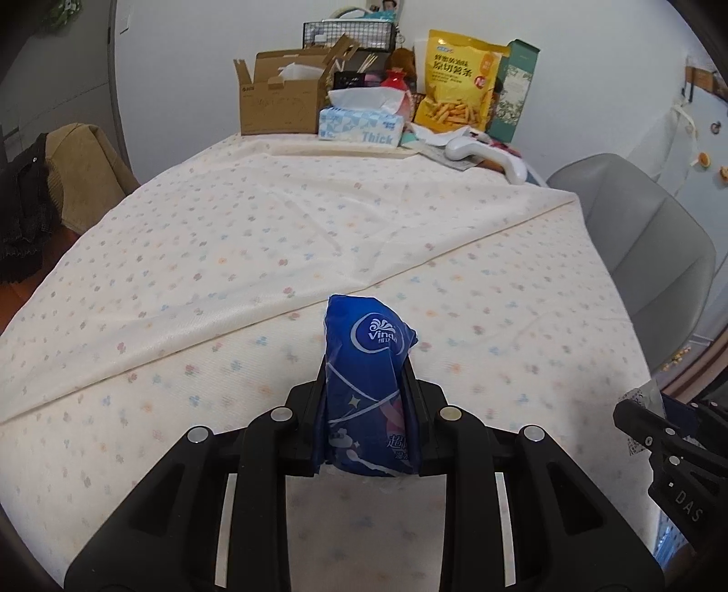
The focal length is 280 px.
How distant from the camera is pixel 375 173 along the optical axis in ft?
1.166

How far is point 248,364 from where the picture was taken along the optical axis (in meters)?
0.157

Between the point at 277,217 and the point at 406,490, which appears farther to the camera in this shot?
the point at 277,217

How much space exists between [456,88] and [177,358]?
2.464 ft

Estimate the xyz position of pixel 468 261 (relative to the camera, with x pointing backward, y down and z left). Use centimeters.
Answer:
(-24.7, -2.8, -9.7)

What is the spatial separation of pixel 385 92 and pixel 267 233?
1.123ft

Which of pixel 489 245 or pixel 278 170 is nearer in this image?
pixel 489 245

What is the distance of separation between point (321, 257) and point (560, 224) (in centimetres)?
36.9

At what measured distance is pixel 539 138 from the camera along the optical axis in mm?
710

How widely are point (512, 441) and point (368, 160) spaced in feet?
1.330

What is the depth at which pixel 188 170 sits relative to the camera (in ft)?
1.105

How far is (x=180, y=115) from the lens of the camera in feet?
2.800

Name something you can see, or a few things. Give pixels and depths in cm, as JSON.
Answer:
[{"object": "blue tissue packet", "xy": [366, 364], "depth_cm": 9.7}, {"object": "flower-print tablecloth", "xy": [255, 255], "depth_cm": 22.2}]

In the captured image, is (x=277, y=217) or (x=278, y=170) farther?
(x=278, y=170)

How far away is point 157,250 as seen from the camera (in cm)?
21.7

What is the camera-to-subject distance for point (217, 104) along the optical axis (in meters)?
0.819

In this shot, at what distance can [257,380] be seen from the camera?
0.496 feet

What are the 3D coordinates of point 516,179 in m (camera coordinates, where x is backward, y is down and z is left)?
(-0.398, -0.190, -0.258)
